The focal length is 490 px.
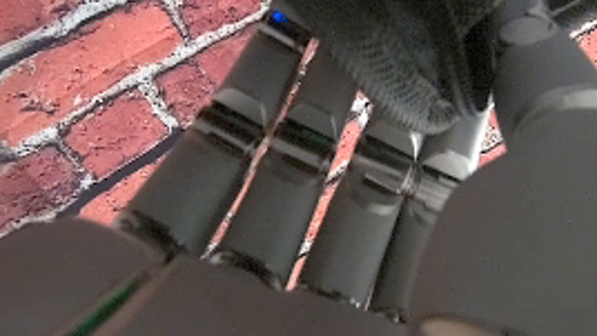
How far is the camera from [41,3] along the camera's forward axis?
0.489 metres

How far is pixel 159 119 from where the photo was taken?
55.7cm

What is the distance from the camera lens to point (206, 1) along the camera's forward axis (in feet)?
1.738

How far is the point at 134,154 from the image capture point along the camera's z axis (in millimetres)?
560

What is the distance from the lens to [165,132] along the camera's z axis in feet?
1.856

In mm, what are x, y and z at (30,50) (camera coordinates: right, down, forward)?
(-232, -97, 497)

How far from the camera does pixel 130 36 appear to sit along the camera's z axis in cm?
52.3

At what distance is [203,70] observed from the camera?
1.814 feet

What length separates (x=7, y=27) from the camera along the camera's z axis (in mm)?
488

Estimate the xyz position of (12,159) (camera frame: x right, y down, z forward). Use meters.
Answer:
(-0.261, -0.007, 0.527)

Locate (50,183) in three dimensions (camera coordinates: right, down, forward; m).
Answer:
(-0.234, 0.014, 0.538)

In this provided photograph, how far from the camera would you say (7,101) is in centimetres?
50.0
